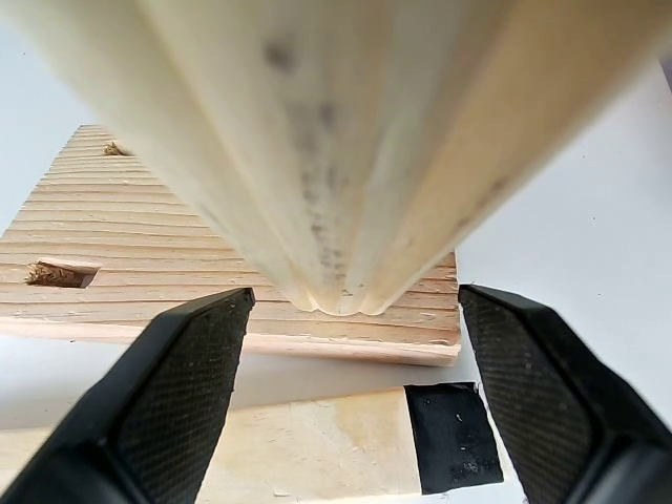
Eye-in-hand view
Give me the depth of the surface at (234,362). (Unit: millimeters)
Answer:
Roughly 87 mm.
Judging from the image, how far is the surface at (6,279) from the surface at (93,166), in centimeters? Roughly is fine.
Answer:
About 7 cm.
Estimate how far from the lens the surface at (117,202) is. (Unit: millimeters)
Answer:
I'd estimate 158 mm.
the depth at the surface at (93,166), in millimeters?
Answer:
Approximately 173 mm.
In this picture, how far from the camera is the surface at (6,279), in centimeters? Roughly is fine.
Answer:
14 cm from the camera.
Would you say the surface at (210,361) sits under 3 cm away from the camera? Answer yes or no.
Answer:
No
